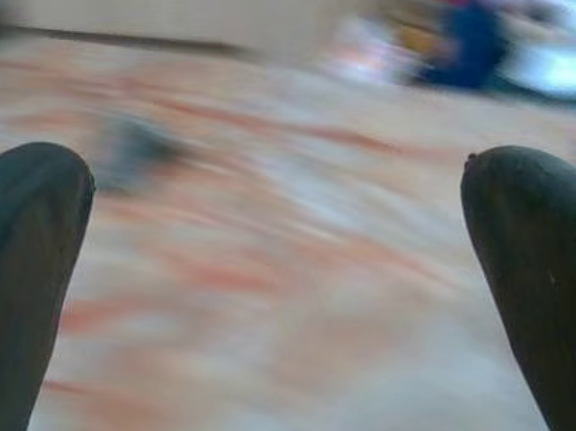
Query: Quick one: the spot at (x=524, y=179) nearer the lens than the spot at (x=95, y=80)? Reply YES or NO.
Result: YES.
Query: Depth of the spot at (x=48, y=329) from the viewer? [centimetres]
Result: 8.3
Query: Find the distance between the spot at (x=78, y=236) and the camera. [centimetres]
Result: 9.8
